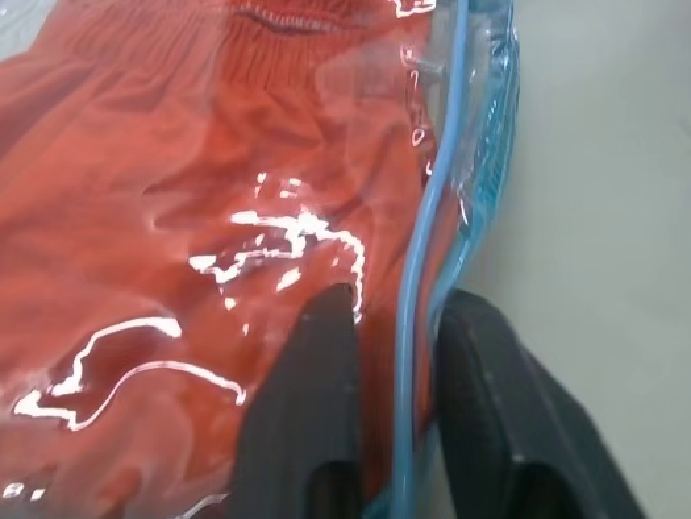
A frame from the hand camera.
In this image, the depth of point x=369, y=502 is roughly 3 in.
Point x=271, y=319 lies at roughly 4 in from the camera.
Depth-wise, of point x=486, y=335 and point x=453, y=258, the nearer is point x=486, y=335.
Point x=146, y=382 sits 4 in from the camera.
Checking point x=134, y=398 against point x=237, y=463, the one with less depth is point x=237, y=463.
